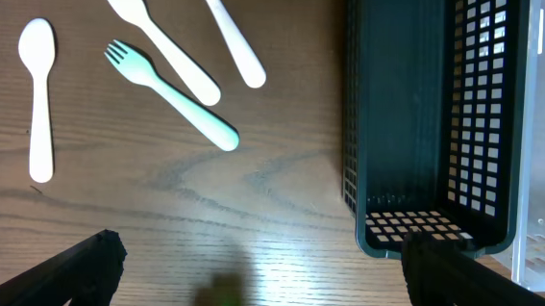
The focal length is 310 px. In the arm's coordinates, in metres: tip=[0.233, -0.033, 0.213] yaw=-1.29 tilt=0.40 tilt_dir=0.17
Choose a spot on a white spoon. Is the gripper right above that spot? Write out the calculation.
White spoon: pixel (37, 49)
Where the gripper would land: (247, 157)
Offset right in the picture ≈ -0.204 m
Offset up in the picture ≈ 0.105 m
Picture right, in the arm's axes = (cos(yaw), sin(yaw)) = (cos(-1.29), sin(-1.29)) = (0.277, -0.961)
Picture up, in the arm's axes = (-sin(yaw), cos(yaw)) = (0.961, 0.277)
Move = offset right × picture right + offset up × picture up = -0.204 × (0.277, -0.961) + 0.105 × (0.961, 0.277) = (0.044, 0.225) m
New position = tip + move = (0.233, -0.033) + (0.044, 0.225) = (0.277, 0.192) m
Length of the move = √(0.044² + 0.225²) = 0.229 m
Lined up (within 0.02 m)? 0.229 ≥ 0.02, so no
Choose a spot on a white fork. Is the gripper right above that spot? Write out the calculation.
White fork: pixel (125, 1)
Where the gripper would land: (247, 157)
Offset right in the picture ≈ -0.119 m
Offset up in the picture ≈ 0.151 m
Picture right, in the arm's axes = (cos(yaw), sin(yaw)) = (cos(-1.29), sin(-1.29)) = (0.277, -0.961)
Picture up, in the arm's axes = (-sin(yaw), cos(yaw)) = (0.961, 0.277)
Move = offset right × picture right + offset up × picture up = -0.119 × (0.277, -0.961) + 0.151 × (0.961, 0.277) = (0.112, 0.156) m
New position = tip + move = (0.233, -0.033) + (0.112, 0.156) = (0.345, 0.123) m
Length of the move = √(0.112² + 0.156²) = 0.192 m
Lined up (within 0.02 m)? 0.192 ≥ 0.02, so no
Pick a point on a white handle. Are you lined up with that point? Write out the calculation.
White handle: pixel (200, 83)
Where the gripper would land: (247, 157)
Offset right in the picture ≈ -0.047 m
Offset up in the picture ≈ 0.074 m
Picture right, in the arm's axes = (cos(yaw), sin(yaw)) = (cos(-1.29), sin(-1.29)) = (0.277, -0.961)
Picture up, in the arm's axes = (-sin(yaw), cos(yaw)) = (0.961, 0.277)
Move = offset right × picture right + offset up × picture up = -0.047 × (0.277, -0.961) + 0.074 × (0.961, 0.277) = (0.058, 0.066) m
New position = tip + move = (0.233, -0.033) + (0.058, 0.066) = (0.291, 0.033) m
Length of the move = √(0.058² + 0.066²) = 0.088 m
Lined up (within 0.02 m)? 0.088 ≥ 0.02, so no
